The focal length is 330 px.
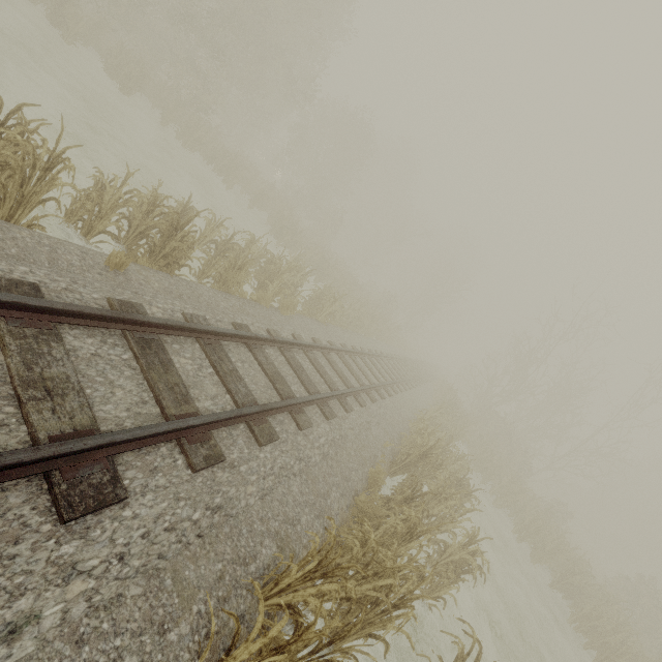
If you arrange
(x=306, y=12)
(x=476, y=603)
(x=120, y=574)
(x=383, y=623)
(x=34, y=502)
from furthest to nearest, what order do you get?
1. (x=306, y=12)
2. (x=476, y=603)
3. (x=383, y=623)
4. (x=120, y=574)
5. (x=34, y=502)

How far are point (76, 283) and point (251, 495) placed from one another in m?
3.36

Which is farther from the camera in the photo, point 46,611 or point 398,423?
point 398,423

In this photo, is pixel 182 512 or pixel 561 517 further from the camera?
pixel 561 517

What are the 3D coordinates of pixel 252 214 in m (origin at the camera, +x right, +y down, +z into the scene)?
(-5.05, -7.53, 21.41)

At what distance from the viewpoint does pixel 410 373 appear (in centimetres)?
2062

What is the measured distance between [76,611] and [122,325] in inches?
110

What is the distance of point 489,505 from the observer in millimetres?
16766

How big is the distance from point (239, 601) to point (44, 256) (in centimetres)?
455

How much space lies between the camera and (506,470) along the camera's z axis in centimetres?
1916

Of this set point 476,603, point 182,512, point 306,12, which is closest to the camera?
point 182,512

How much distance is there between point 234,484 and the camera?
3.82 meters

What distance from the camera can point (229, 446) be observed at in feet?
13.6

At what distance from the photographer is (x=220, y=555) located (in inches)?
128

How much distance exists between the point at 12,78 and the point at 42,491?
40.6ft

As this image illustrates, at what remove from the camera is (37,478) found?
241 cm

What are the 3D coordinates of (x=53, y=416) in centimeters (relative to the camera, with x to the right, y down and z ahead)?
(-229, 70, 273)

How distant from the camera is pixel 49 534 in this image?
7.36ft

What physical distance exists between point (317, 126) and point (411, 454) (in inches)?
1209

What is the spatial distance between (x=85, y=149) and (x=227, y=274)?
601cm

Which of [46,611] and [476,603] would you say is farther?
[476,603]

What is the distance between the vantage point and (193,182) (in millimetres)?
15898
